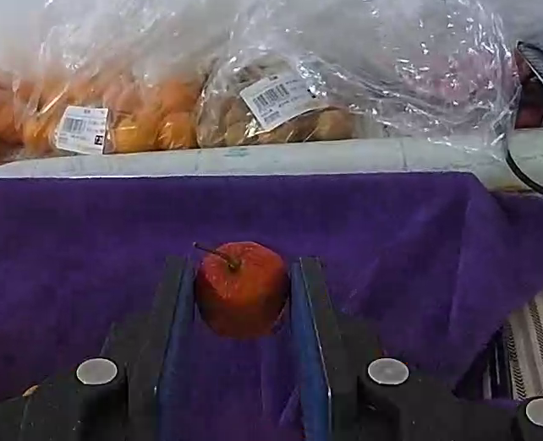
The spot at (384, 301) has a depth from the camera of 24cm.
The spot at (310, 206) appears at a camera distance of 28cm.
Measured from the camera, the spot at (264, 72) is 34cm away.
